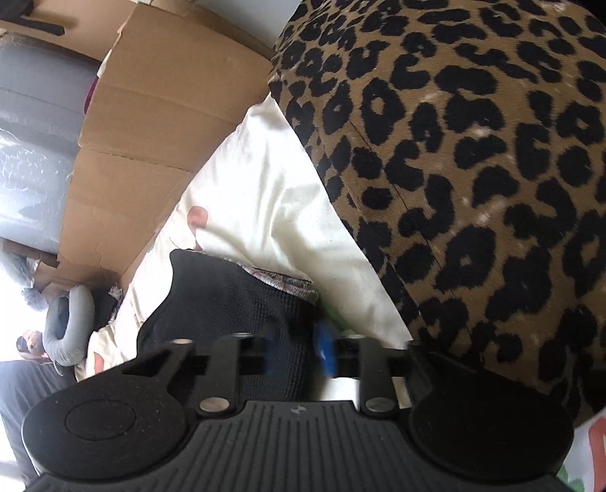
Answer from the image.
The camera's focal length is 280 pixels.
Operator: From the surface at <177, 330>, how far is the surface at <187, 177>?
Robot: About 277 mm.
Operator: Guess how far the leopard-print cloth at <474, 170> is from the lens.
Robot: About 85 mm.
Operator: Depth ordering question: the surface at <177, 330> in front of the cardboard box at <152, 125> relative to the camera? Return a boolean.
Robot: True
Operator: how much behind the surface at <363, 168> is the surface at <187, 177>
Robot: About 315 mm.
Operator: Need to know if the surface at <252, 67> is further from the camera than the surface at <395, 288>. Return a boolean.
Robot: True
